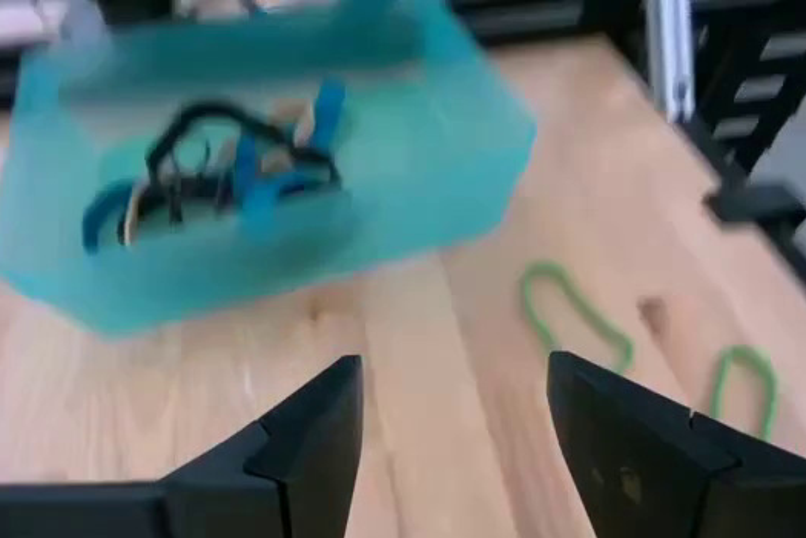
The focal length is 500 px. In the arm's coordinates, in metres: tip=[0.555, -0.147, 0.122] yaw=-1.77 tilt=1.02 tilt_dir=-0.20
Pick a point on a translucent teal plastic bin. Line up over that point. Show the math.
Translucent teal plastic bin: pixel (438, 132)
Spot straight below the gripper: (434, 511)
Gap right in the image: about 0.010 m
Gap up in the image: about 0.242 m
Image right, in the arm's axes = (cos(yaw), sin(yaw)) = (cos(-1.77), sin(-1.77)) = (-0.198, -0.980)
Image up, in the arm's axes = (-sin(yaw), cos(yaw)) = (0.980, -0.198)
Move = gap right * image right + gap up * image up = 0.010 * (-0.198, -0.980) + 0.242 * (0.980, -0.198) = (0.235, -0.058) m
New position = tip + move = (0.555, -0.147) + (0.235, -0.058) = (0.790, -0.205) m
Length of the move = sqrt(0.235^2 + (-0.058)^2) = 0.242 m
Lined up before moving (within 0.02 m)? 0.242 >= 0.02, so no
